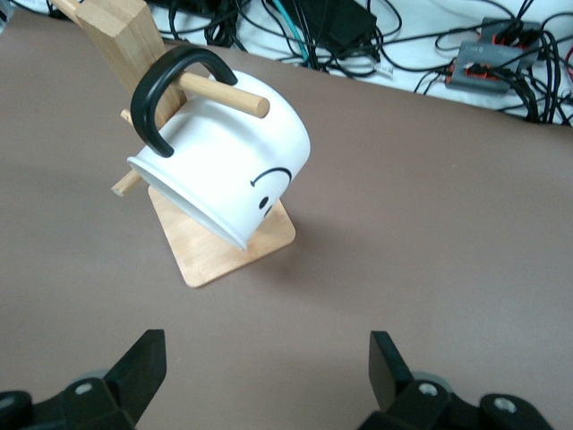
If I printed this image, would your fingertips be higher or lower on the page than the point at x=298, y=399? Higher
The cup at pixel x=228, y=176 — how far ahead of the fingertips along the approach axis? 1.5 in
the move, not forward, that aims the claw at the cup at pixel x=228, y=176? Left: 0.9 in, then up: 3.3 in
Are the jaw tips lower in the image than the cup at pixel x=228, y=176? Yes
